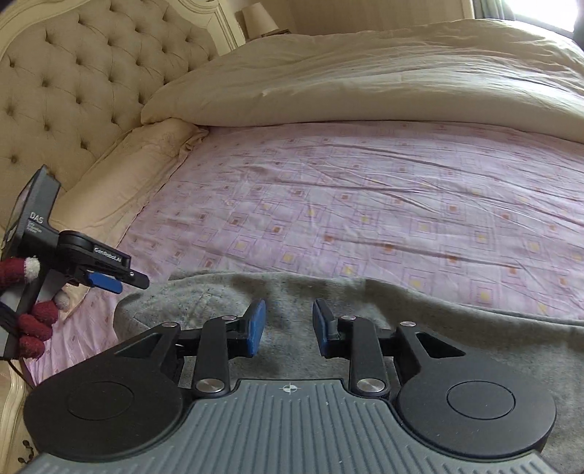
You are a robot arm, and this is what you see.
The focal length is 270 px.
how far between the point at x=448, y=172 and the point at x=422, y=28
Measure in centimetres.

86.1 centimetres

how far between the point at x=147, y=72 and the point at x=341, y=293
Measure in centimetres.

115.2 centimetres

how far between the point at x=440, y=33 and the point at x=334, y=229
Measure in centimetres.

97.8 centimetres

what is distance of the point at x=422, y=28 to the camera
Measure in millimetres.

717 millimetres

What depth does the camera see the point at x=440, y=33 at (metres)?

0.667 metres

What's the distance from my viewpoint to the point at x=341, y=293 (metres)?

0.262 metres

